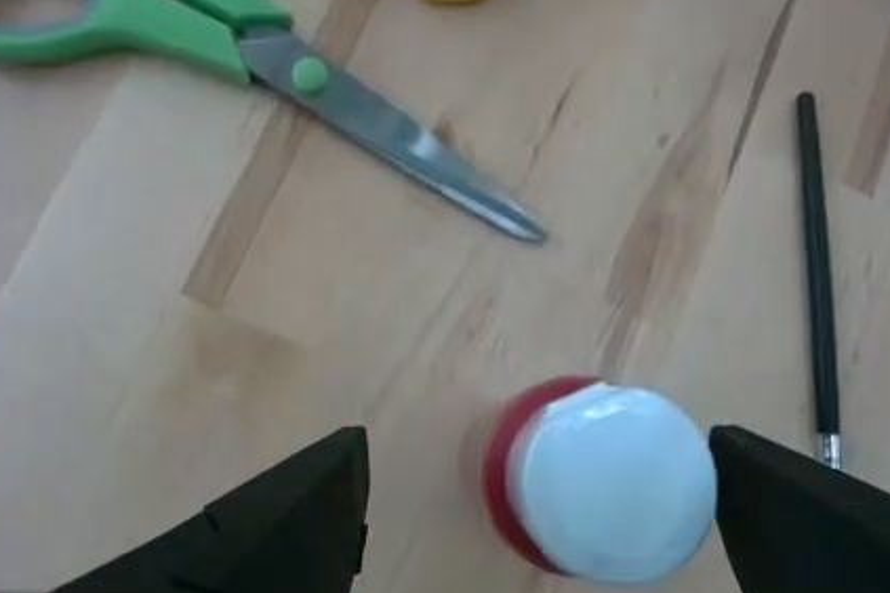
Question: Find the gripper displacement, left-right and up-down in the camera view, that aligns it with the thin brush near (817, 263).
(A) 9.0 centimeters right, 0.5 centimeters up (B) 9.0 centimeters left, 0.5 centimeters up
Answer: A

Question: Straight-line distance, gripper fingertips to the pale cap near (613, 482)?
Answer: 1.7 centimeters

Question: the depth at the thin brush near (817, 263)?
(A) 4.9 centimeters (B) 20.4 centimeters (C) 10.0 centimeters
Answer: B

